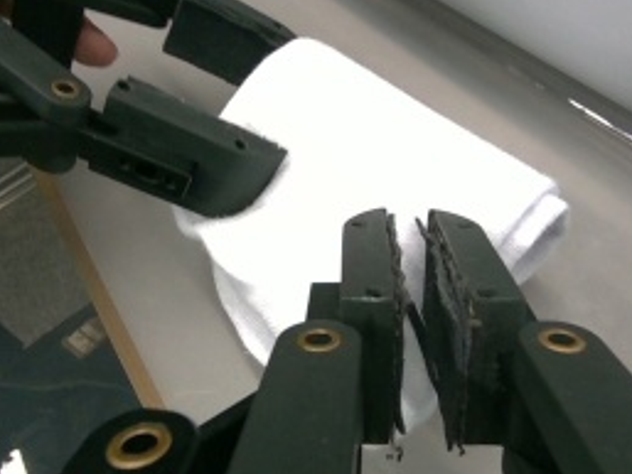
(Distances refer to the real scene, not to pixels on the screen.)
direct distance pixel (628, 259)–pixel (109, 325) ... 15cm
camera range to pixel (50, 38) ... 16cm
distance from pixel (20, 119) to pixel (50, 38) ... 7cm
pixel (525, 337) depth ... 7cm
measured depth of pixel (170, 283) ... 17cm
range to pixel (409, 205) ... 10cm
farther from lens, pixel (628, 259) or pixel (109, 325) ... pixel (109, 325)
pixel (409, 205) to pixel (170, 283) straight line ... 9cm
